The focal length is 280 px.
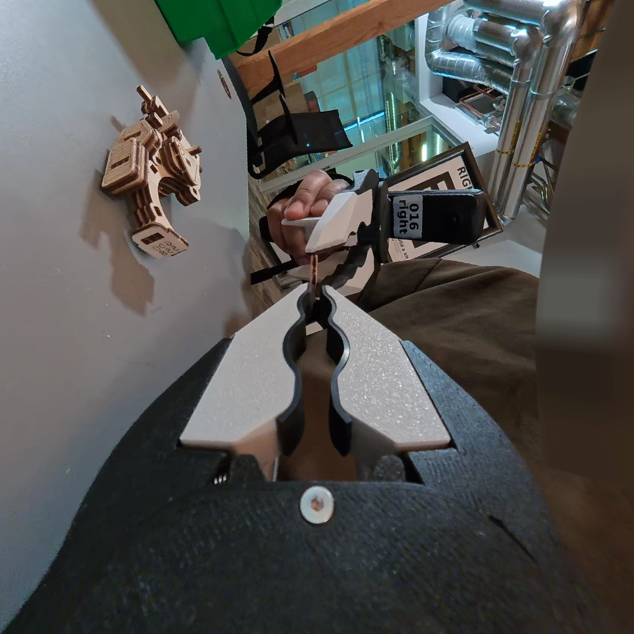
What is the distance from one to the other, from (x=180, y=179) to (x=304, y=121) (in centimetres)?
206.0

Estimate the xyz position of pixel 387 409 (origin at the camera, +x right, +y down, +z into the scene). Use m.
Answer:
(0.018, 0.024, 0.072)

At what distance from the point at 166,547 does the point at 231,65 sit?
209.6 cm

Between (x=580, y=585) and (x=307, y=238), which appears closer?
(x=580, y=585)

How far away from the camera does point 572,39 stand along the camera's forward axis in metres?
1.697

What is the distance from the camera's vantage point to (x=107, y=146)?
0.126 m

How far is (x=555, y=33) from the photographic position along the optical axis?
1.699 meters

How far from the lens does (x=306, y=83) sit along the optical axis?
4410 mm

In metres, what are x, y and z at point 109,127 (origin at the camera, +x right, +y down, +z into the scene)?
(-0.097, -0.089, 0.132)

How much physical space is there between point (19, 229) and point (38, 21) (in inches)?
3.87

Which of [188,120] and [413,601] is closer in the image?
[413,601]

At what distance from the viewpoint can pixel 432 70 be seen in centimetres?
321.5

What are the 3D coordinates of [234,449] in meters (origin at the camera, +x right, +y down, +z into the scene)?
(-0.019, 0.030, 0.064)

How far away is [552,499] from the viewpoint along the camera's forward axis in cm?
19.5

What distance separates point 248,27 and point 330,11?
17.905 ft

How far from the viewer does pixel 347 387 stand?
0.256 ft

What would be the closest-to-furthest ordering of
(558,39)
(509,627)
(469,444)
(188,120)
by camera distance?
(509,627) < (469,444) < (188,120) < (558,39)

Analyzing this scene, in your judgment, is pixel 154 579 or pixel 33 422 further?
pixel 33 422

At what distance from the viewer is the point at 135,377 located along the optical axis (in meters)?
0.103

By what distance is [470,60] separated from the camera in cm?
277.4

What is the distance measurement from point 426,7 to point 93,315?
3113 millimetres

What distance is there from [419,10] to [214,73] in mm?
2717

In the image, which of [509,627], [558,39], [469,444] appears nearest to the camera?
[509,627]
